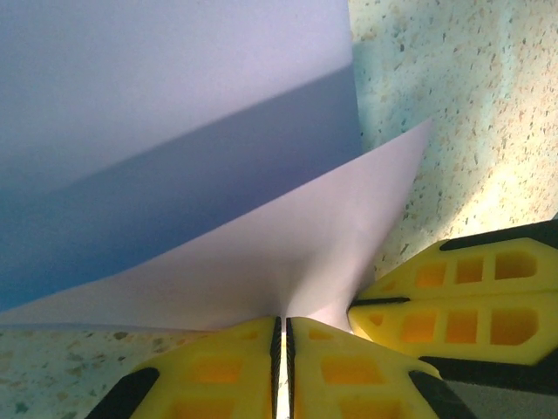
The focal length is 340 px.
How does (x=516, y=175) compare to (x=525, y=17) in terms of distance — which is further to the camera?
(x=516, y=175)

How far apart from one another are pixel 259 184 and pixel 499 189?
0.15 m

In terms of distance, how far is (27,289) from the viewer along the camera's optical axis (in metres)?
0.06

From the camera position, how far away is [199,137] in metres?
0.07

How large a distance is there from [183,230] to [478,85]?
126 millimetres

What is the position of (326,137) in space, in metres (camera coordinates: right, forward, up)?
(0.013, 0.092, 0.019)

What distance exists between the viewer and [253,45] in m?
0.07

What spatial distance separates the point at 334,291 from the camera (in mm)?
106

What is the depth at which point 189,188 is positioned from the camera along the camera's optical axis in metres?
0.07

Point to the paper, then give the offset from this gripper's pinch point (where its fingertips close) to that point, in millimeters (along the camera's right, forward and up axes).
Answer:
[175, 131], offset (-22, -26, 50)

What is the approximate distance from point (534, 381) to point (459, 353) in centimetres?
1.6

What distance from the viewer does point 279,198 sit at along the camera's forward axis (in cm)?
8.2

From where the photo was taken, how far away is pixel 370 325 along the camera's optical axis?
0.356ft

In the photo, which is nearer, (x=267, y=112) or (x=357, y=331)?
(x=267, y=112)

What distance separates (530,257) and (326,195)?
0.192 ft

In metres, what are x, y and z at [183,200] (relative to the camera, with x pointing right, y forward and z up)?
(-0.020, 0.071, 0.002)

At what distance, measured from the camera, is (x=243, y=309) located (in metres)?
0.09

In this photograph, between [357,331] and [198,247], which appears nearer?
[198,247]
